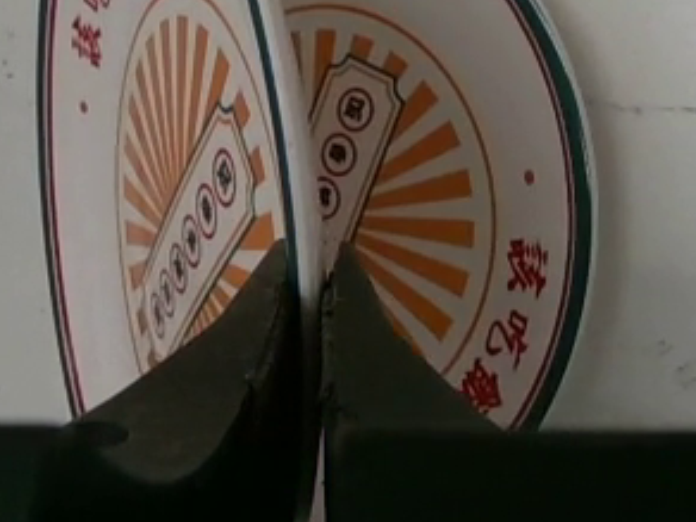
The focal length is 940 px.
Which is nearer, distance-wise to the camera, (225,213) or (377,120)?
(225,213)

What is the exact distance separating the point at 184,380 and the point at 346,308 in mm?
28

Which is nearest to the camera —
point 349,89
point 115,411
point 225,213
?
point 115,411

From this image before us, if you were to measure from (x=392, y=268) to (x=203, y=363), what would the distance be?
5.52 inches

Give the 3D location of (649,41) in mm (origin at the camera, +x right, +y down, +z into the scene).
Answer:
(65, -47, 195)

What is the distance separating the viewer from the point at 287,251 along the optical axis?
0.427 ft

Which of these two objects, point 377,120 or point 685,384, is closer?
point 685,384

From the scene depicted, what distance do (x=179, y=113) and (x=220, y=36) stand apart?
0.080ft

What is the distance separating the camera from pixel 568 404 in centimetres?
21.7

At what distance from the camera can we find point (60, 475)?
1.42 inches

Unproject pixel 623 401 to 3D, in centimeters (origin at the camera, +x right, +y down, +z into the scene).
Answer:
(6.1, 3.0, 20.9)

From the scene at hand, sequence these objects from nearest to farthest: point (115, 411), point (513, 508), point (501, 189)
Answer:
point (513, 508), point (115, 411), point (501, 189)

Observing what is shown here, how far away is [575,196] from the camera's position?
0.659ft

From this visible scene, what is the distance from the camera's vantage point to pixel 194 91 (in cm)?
18.5

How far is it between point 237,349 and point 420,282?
132 millimetres

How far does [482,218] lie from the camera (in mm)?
217

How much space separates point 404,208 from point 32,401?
0.184 meters

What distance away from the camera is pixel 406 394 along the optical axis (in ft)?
0.289

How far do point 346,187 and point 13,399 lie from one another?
18.2 centimetres

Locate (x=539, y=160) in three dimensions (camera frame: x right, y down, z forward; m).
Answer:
(0.042, -0.022, 0.205)

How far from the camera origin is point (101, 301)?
0.770 feet

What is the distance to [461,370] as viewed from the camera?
0.223 metres
